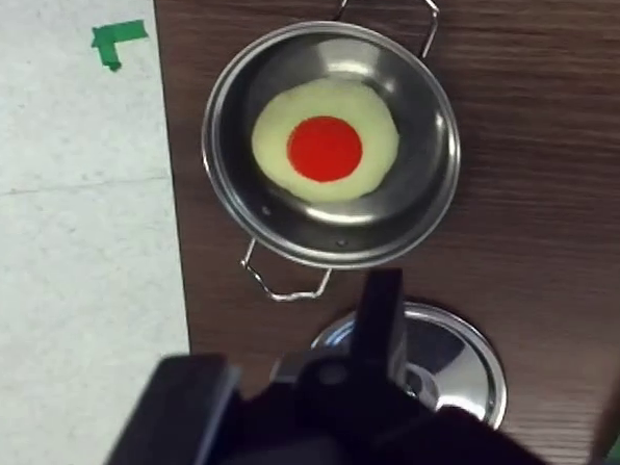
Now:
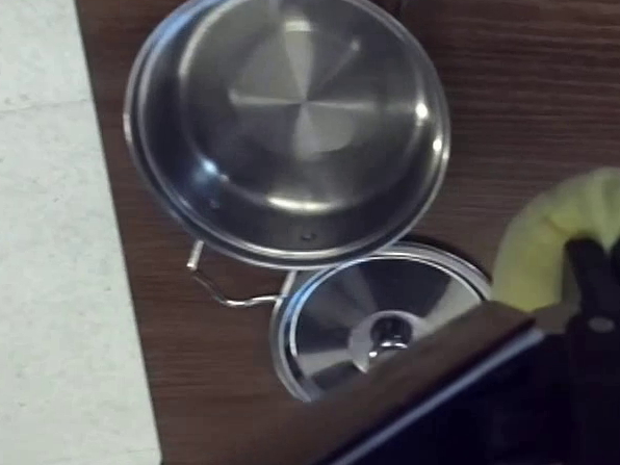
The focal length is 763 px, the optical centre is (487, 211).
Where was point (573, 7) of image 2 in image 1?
[550, 115]
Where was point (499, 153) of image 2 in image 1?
[491, 231]
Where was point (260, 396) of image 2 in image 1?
hidden
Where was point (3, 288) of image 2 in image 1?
[63, 350]
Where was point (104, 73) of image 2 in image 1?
[178, 158]
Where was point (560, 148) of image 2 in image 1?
[541, 228]
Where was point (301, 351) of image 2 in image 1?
hidden
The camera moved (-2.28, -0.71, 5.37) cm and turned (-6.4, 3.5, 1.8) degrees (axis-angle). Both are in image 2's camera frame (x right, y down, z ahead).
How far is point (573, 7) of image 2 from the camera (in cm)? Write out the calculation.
Match in image 1: (550, 115)
Lens distortion: small
Without the rotation = (550, 115) rotated by (6.4, -3.5, -1.8) degrees = (500, 26)
Disparity in x = 500 - 573 = -73 px
Pixels from centre = 500 - 487 = 13 px
Depth = (focal length * move right - pixels from centre * move ahead) / disparity = (763 * (-2.28) - 13 * 5.37) / (-73) = (-1739.64 - 69.81) / (-73) = -1809.45 / (-73) = 24.8 cm
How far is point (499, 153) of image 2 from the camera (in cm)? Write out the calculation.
Match in image 1: (491, 231)
Lens distortion: small
Without the rotation = (491, 231) rotated by (6.4, -3.5, -1.8) degrees = (444, 146)
Disparity in x = 444 - 499 = -55 px
Pixels from centre = 444 - 487 = -43 px
Depth = (focal length * move right - pixels from centre * move ahead) / disparity = (763 * (-2.28) - (-43) * 5.37) / (-55) = (-1739.64 - (-230.91)) / (-55) = -1508.73 / (-55) = 27.4 cm
